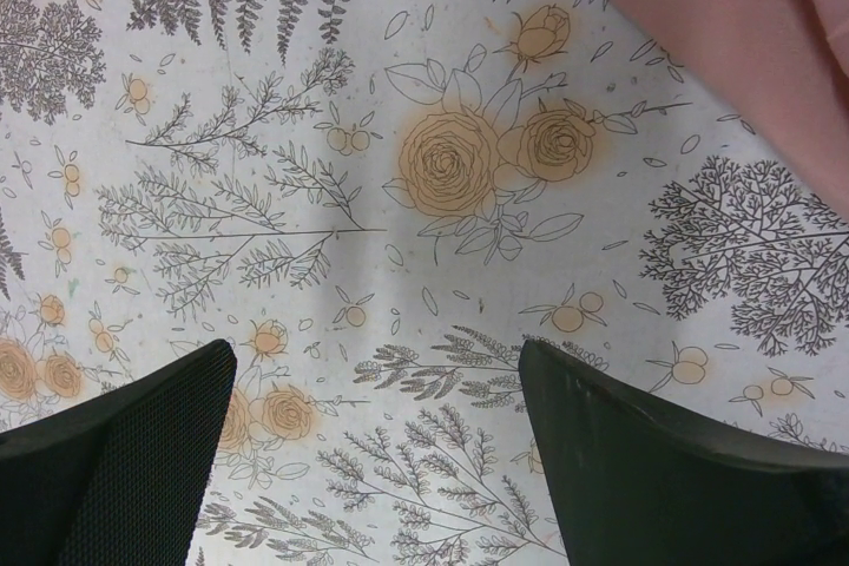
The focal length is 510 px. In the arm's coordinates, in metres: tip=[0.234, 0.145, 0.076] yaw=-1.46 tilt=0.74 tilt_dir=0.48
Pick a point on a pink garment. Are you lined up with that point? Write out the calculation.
Pink garment: at (780, 53)
Going straight down, the gripper lands at: (433, 300)
Offset right in the picture ≈ 0.111 m
Offset up in the picture ≈ 0.086 m
Picture right, in the arm's axes = (cos(yaw), sin(yaw)) = (cos(-1.46), sin(-1.46)) = (0.111, -0.994)
Picture up, in the arm's axes = (-sin(yaw), cos(yaw)) = (0.994, 0.111)
Move = offset right * picture right + offset up * picture up = 0.111 * (0.111, -0.994) + 0.086 * (0.994, 0.111) = (0.098, -0.101) m
Target = tip + move = (0.234, 0.145) + (0.098, -0.101) = (0.332, 0.044) m
Distance to move = sqrt(0.098^2 + (-0.101)^2) = 0.141 m
Lined up (within 0.02 m)? 0.141 >= 0.02, so no
